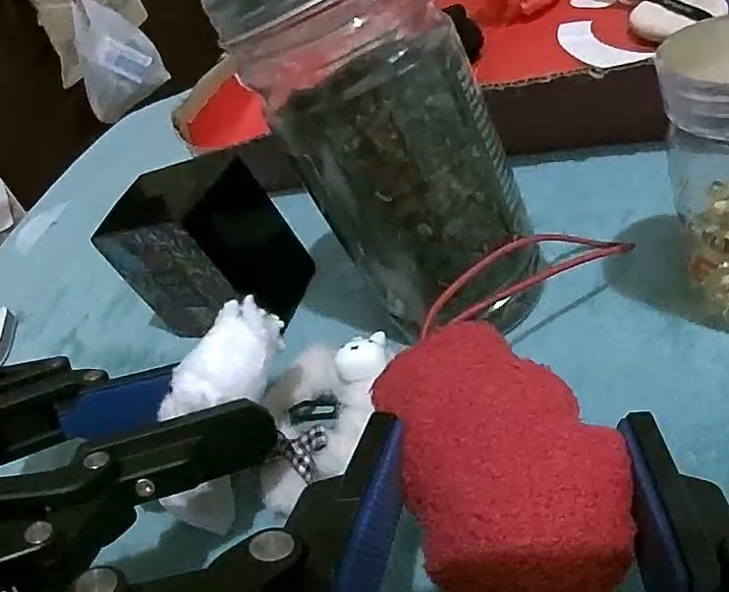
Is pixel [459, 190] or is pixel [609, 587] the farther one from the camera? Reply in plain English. Probably pixel [459, 190].
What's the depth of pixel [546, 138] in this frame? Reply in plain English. Its depth is about 23 cm.
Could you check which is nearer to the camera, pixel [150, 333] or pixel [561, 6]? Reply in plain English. That would be pixel [150, 333].
